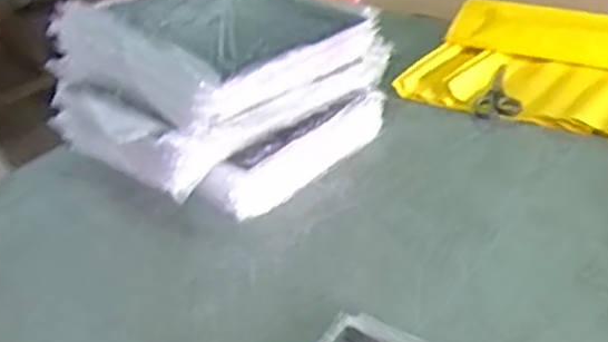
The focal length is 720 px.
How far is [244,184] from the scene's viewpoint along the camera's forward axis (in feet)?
3.24

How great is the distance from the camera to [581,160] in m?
0.99

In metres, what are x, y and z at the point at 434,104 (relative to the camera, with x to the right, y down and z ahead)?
(0.219, -0.112, 1.203)

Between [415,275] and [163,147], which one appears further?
[163,147]

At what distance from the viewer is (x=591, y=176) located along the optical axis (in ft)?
3.12

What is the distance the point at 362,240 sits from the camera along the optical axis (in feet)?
2.98

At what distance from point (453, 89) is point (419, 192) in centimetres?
30.8

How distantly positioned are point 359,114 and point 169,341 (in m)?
0.45

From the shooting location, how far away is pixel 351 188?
1005 mm

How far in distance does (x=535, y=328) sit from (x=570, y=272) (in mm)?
93

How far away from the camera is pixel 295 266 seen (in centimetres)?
87.2

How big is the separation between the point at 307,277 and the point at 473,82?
538 millimetres

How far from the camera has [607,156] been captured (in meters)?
0.99

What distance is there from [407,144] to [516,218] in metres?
0.24

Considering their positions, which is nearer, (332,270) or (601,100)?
(332,270)

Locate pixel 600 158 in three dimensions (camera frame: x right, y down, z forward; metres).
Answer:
(0.421, -0.019, 0.990)

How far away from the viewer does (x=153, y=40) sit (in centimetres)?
103.4

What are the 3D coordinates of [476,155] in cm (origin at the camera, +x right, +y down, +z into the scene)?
(24.8, -2.3, 103.0)

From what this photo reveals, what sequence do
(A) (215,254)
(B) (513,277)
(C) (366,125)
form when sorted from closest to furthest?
1. (B) (513,277)
2. (A) (215,254)
3. (C) (366,125)

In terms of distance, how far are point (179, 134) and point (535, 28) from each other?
698 mm

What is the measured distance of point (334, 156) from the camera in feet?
3.49

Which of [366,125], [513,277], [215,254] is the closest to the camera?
[513,277]
